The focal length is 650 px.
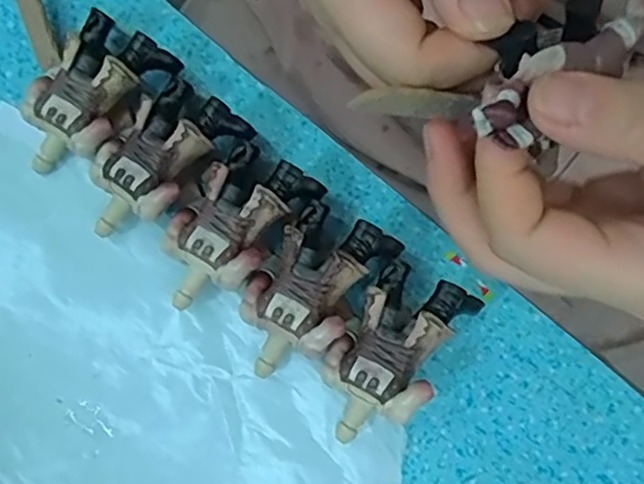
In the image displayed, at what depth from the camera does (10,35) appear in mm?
247

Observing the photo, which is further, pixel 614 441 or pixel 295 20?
pixel 295 20

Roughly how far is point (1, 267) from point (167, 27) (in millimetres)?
109

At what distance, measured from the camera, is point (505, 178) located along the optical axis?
0.580 ft

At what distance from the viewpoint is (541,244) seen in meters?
0.17

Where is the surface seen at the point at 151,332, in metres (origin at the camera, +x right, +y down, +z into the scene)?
(-0.059, 0.031, 0.223)

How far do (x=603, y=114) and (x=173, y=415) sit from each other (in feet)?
0.53

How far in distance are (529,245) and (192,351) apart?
0.12 metres

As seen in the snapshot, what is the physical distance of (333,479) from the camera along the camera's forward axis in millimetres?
214

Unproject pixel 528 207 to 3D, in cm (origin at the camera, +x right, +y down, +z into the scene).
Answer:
(5.6, -0.9, 17.6)

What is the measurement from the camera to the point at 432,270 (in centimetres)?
23.2

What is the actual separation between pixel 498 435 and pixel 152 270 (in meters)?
0.13

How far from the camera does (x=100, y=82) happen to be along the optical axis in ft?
0.73

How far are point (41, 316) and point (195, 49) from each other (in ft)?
0.37

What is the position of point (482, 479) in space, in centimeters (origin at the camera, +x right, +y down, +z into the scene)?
(5.3, 7.9, 21.5)

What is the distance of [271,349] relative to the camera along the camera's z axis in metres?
0.21

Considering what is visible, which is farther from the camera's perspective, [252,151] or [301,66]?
[301,66]

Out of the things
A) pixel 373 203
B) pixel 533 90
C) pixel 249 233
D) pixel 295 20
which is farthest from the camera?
pixel 295 20

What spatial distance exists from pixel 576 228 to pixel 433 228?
6.6 cm

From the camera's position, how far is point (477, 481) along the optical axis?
8.47 inches

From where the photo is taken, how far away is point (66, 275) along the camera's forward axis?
22.6cm

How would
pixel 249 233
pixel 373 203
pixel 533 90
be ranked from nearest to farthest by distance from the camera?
pixel 533 90 → pixel 249 233 → pixel 373 203

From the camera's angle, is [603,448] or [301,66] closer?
[603,448]
